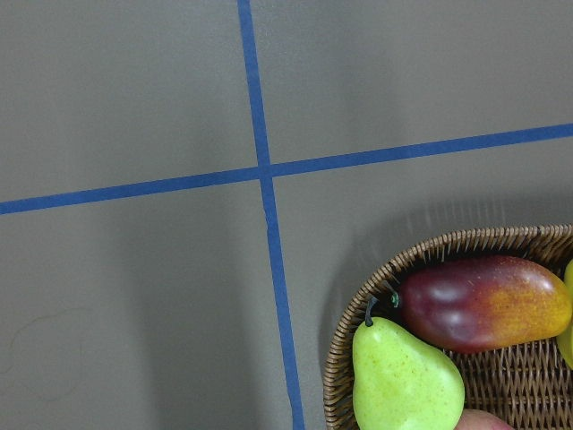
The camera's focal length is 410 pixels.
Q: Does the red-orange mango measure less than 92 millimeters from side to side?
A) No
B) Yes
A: B
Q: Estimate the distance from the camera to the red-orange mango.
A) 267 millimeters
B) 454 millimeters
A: A
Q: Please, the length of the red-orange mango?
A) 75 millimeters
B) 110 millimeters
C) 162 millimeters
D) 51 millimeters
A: B
